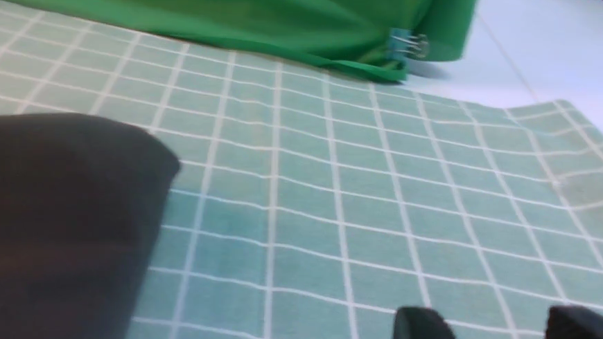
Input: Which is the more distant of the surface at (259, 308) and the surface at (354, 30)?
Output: The surface at (354, 30).
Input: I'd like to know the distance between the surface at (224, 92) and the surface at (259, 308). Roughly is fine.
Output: 262mm.
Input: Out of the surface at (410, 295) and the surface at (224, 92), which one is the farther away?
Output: The surface at (224, 92).
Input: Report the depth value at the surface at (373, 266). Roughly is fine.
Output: 388mm.
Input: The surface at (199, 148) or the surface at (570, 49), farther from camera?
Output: The surface at (570, 49).
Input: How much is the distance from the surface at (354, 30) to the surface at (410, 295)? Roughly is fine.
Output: 344mm.
